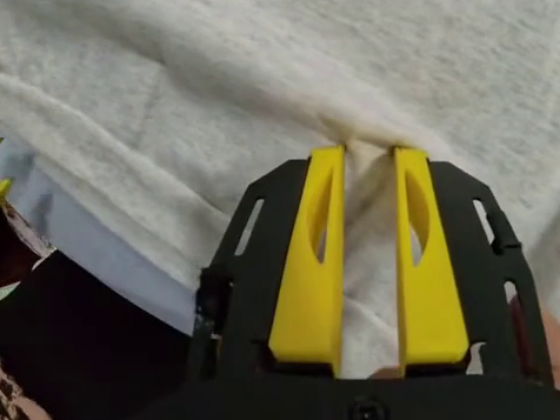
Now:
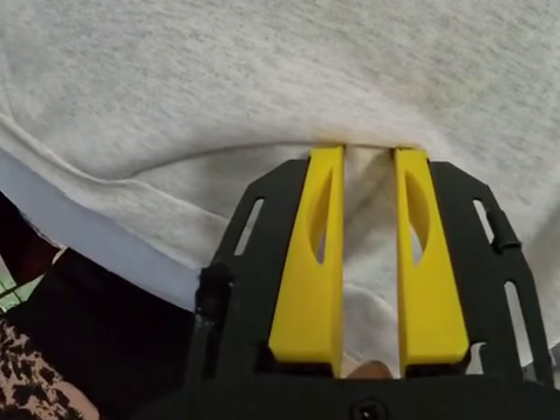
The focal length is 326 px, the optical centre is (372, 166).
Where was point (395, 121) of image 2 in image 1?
[400, 117]
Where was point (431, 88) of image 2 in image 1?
[435, 86]
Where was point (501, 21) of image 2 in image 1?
[503, 24]
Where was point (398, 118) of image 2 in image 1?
[402, 114]
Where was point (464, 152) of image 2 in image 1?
[465, 153]
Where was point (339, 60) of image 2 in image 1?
[349, 53]
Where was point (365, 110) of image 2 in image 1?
[371, 103]
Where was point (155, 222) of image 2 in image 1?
[147, 215]
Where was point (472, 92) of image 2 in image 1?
[474, 91]
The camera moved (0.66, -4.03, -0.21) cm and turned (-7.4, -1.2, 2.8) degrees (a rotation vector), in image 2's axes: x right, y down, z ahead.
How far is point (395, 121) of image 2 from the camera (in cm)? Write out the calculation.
Same point in image 1: (400, 117)
Lens distortion: small
Corrected for the turn = (400, 117) rotated by (7.4, 1.2, -2.8) degrees = (404, 71)
Shift in y = 71 − 121 = -50 px
Pixels from centre = 71 − 166 = -95 px
Depth = (focal length × move down − pixels from centre × move ahead) ÷ shift = (326 × (-4.03) − (-95) × (-0.21)) ÷ (-50) = (-1313.78 − 19.95) ÷ (-50) = -1333.73 ÷ (-50) = 26.7 cm
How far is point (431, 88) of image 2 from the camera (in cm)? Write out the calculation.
Same point in image 1: (435, 86)
Lens distortion: small
Corrected for the turn = (435, 86) rotated by (7.4, 1.2, -2.8) degrees = (440, 36)
Shift in y = 36 − 88 = -52 px
Pixels from centre = 36 − 166 = -130 px
Depth = (focal length × move down − pixels from centre × move ahead) ÷ shift = (326 × (-4.03) − (-130) × (-0.21)) ÷ (-52) = (-1313.78 − 27.3) ÷ (-52) = -1341.08 ÷ (-52) = 25.8 cm
